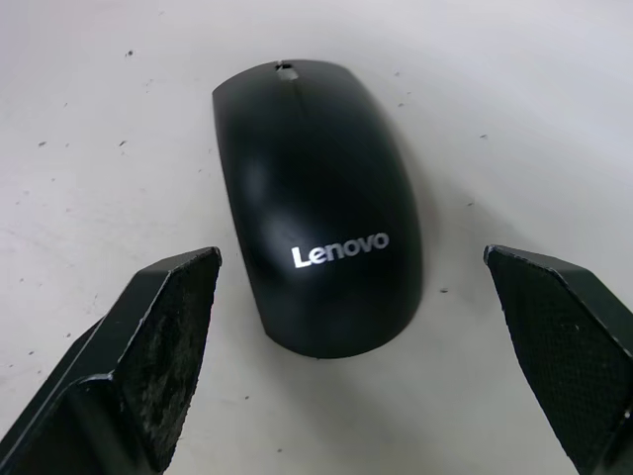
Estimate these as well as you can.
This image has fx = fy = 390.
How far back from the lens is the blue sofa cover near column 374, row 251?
The camera can't see the blue sofa cover from here.
